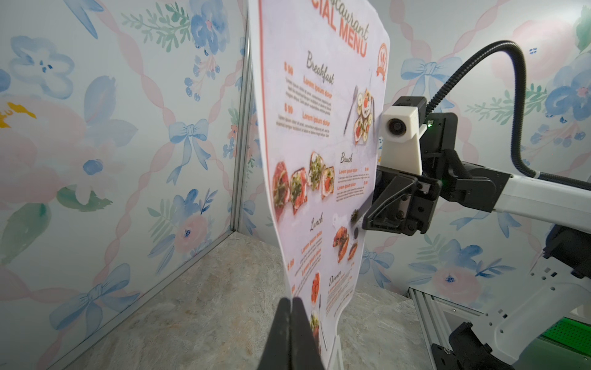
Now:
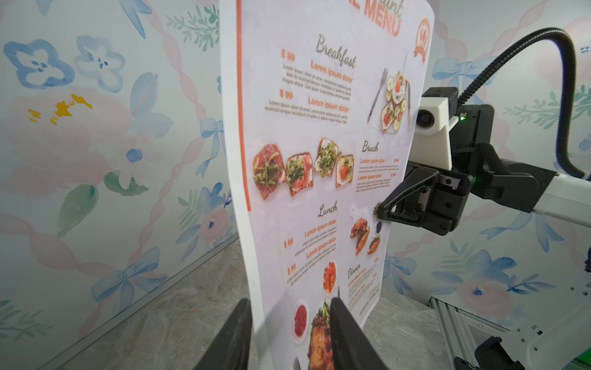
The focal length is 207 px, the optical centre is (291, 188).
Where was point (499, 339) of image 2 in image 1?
[470, 325]
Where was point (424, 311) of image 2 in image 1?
[403, 302]
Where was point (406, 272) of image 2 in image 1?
[385, 265]
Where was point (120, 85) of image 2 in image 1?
[69, 90]
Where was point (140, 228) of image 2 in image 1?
[105, 244]
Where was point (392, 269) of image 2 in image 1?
[372, 264]
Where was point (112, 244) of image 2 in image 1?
[72, 266]
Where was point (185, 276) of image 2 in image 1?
[161, 291]
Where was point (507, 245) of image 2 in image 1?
[474, 233]
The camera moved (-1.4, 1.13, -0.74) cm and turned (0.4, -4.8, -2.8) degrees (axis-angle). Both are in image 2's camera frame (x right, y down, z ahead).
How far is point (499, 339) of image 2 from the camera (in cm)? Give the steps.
Same point in image 1: (470, 325)
Lens distortion: small, but non-square pixels can throw off triangulation
Depth: about 40.4 cm
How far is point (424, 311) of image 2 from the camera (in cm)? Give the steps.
Same point in image 1: (403, 302)
Lens distortion: small, but non-square pixels can throw off triangulation
Depth: about 66.0 cm
